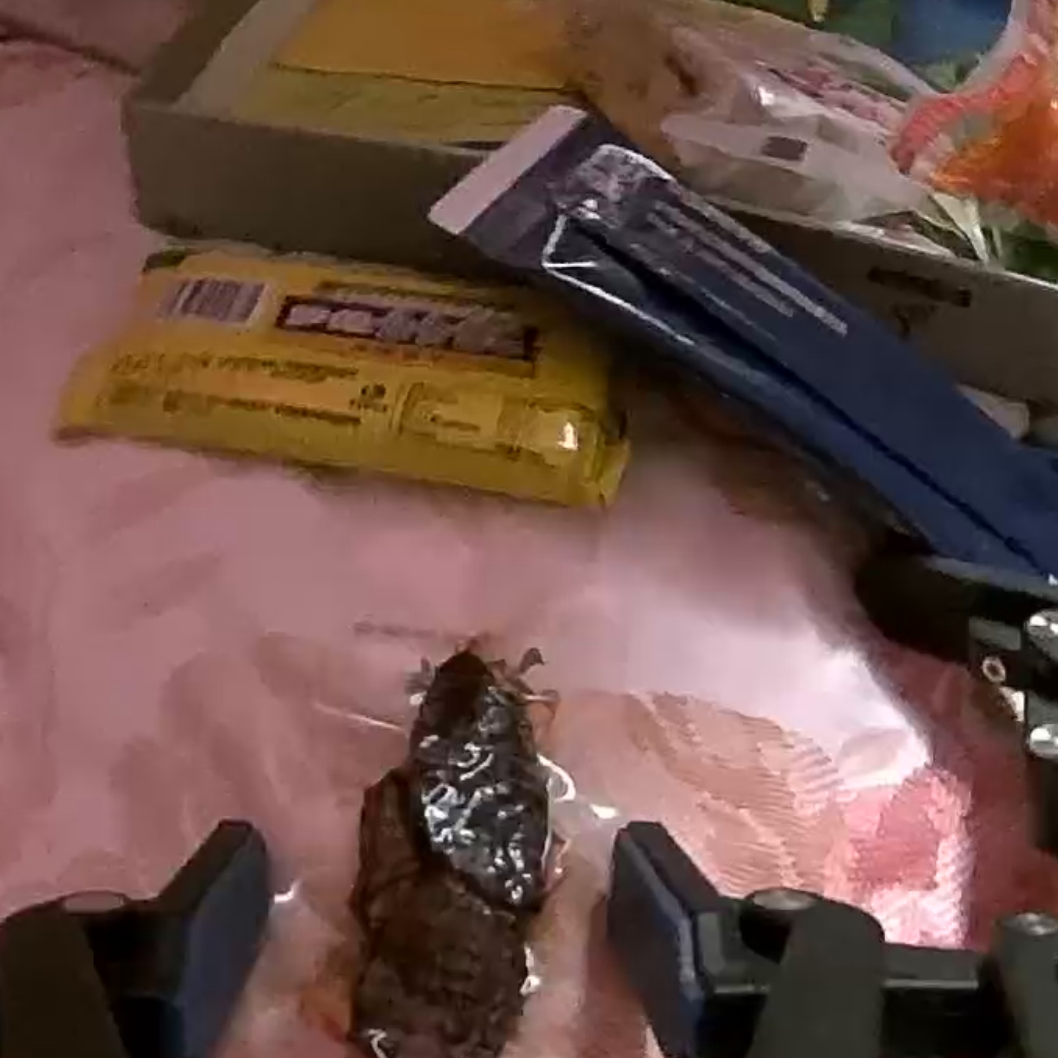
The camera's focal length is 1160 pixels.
If the blue pack at column 745, row 291 were moved to the other side of the yellow bar pack at column 339, row 400, which way would it travel in the picture, left or right?
A) right
B) left
B
Does the right side of the frame lie nearer to the grey box at column 276, row 166 than the left side does?
A) yes
B) no
B
If the photo were flipped upside down, which of the yellow bar pack at column 339, row 400 or the dark vacuum-packed meat snack would end up nearer the bottom edge?
A) the yellow bar pack
B) the dark vacuum-packed meat snack
A
Which vertical edge of the frame is the closest one to the blue pack at column 745, row 291, left or right?
A) left
B) right
B
